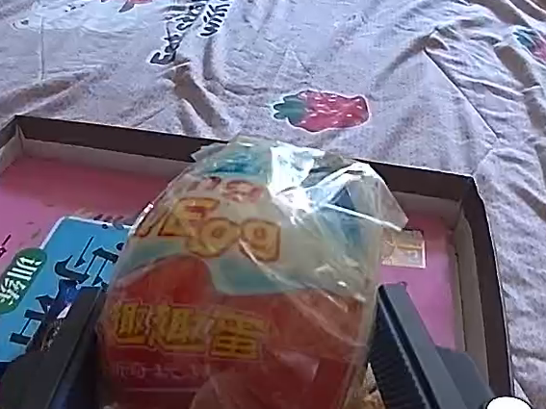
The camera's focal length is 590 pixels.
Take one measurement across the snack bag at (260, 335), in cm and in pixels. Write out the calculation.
Physical span ~ 4.4 cm
Edge pixels: (108, 295), (365, 363)
Span in pixels = sqrt((365 - 108)**2 + (363 - 295)**2) = 266 px
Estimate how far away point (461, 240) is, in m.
0.319
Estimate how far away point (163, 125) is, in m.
0.431
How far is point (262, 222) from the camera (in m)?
0.098
